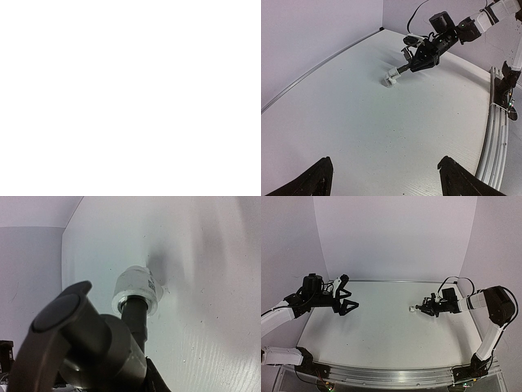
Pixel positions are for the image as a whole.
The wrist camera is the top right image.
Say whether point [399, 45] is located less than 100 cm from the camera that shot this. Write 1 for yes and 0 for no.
1

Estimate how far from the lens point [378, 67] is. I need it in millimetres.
566 mm.

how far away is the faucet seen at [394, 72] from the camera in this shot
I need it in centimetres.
46.7 cm.

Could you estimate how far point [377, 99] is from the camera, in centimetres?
45.7 cm.

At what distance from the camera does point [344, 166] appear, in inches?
12.2 in.

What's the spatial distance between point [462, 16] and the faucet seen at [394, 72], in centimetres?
49.3 cm.

